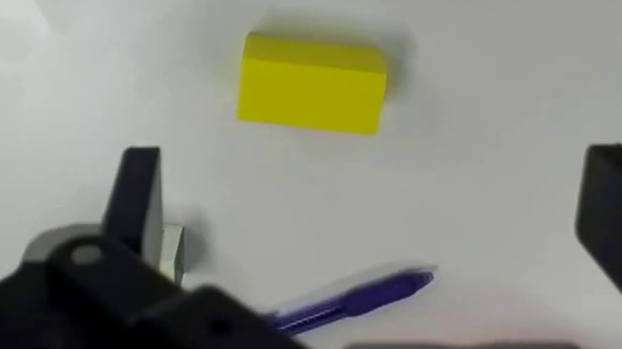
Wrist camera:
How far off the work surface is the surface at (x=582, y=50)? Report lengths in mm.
~0 mm.
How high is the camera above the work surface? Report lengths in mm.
~323 mm.
